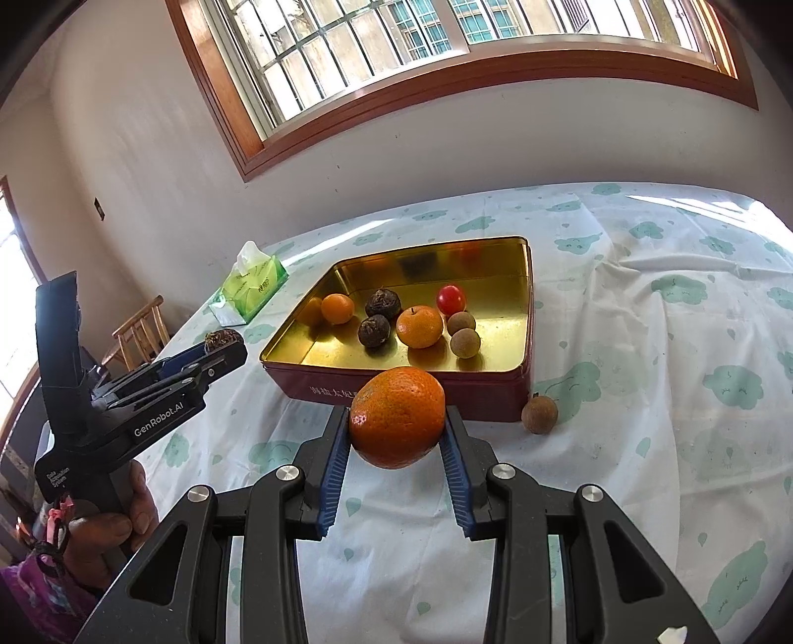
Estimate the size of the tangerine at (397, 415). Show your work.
Physical size ≈ 3.9 cm
Endpoints: (397, 367), (397, 468)
Apparent size = 468 − 367 = 101 px
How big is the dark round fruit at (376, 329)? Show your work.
Physical size ≈ 3.3 cm
Endpoints: (360, 340), (388, 322)
Apparent size = √((388 − 360)² + (340 − 322)²) = 33 px
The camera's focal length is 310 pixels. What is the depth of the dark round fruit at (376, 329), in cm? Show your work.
Distance from the camera = focal length × physical size / apparent size = 310 × 3.3 / 33 = 31.0 cm
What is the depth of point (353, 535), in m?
0.165
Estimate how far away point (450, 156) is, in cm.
60.9
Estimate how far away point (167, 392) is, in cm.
12.8
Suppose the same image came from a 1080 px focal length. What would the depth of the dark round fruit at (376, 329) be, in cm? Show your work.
Distance from the camera = focal length × physical size / apparent size = 1080 × 3.3 / 33 = 108.0 cm
